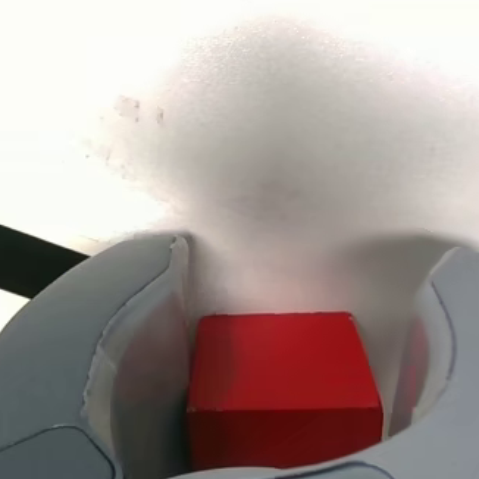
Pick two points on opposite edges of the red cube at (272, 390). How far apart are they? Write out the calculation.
Real size ≈ 3.9 cm
Opposite edges: (191, 393), (376, 388)
Apparent size = √((376 - 191)² + (393 - 388)²) = 185 px
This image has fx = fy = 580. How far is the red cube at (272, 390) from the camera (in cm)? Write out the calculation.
Distance from the camera = focal length × real size / apparent size = 580 × 3.9 / 185 = 12.2 cm
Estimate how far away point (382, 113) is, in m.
0.126
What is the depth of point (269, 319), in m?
0.148
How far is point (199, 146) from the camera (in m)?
0.133
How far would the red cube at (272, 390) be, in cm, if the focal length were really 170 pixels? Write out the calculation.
Distance from the camera = focal length × real size / apparent size = 170 × 3.9 / 185 = 3.6 cm
